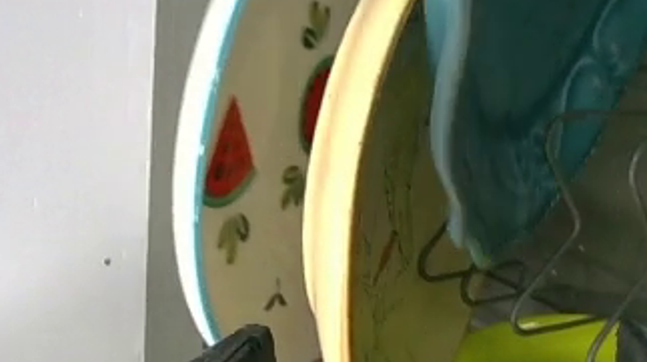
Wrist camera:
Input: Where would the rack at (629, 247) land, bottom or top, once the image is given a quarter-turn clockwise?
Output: Bottom
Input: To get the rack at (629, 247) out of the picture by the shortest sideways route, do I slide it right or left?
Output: Right
